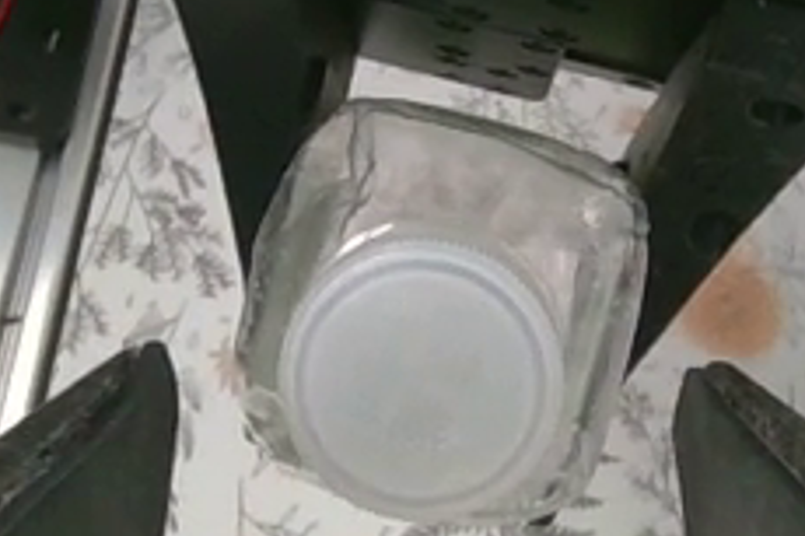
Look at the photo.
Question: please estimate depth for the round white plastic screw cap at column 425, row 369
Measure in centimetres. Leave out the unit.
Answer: 15.3

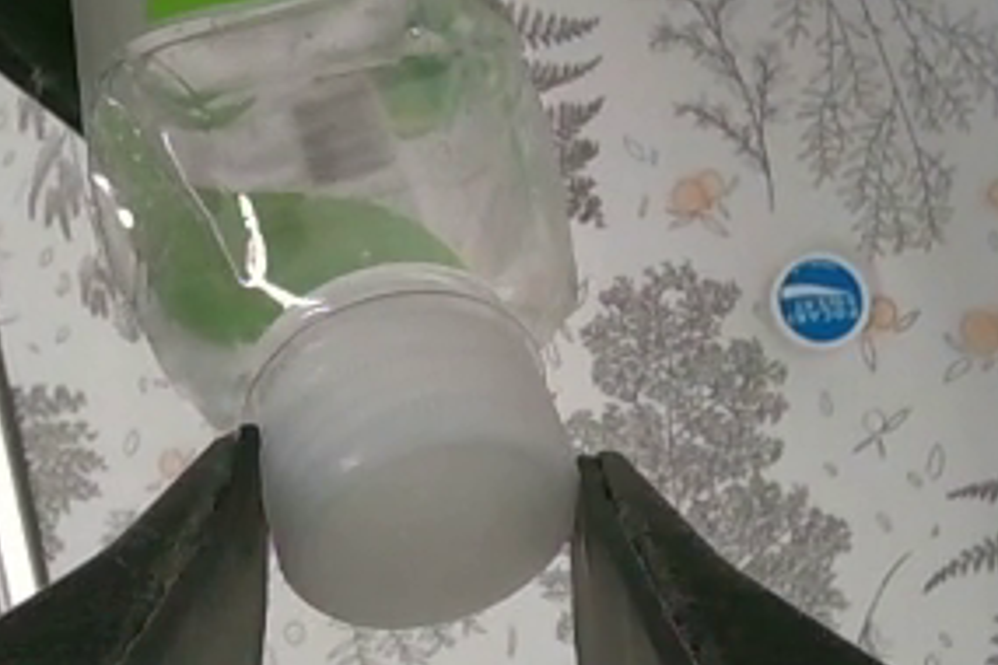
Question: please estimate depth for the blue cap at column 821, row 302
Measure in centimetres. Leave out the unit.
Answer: 39.9

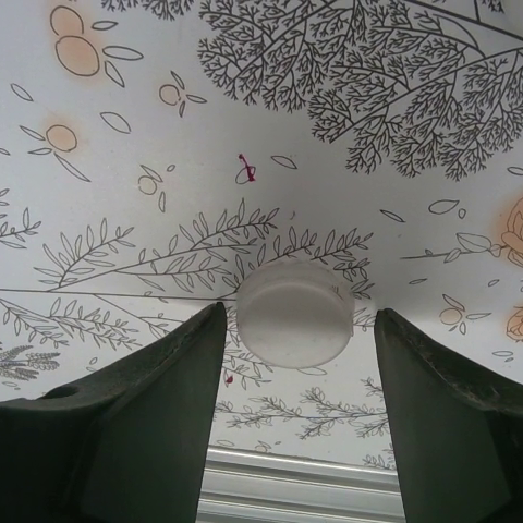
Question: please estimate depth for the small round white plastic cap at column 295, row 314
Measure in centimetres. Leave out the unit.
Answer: 14.1

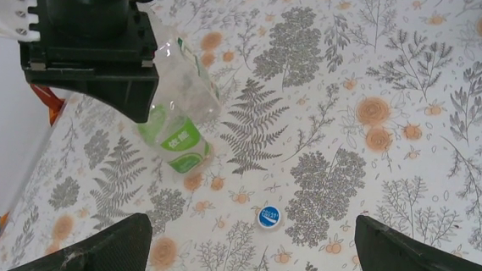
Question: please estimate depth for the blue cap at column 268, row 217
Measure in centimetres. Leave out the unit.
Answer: 39.3

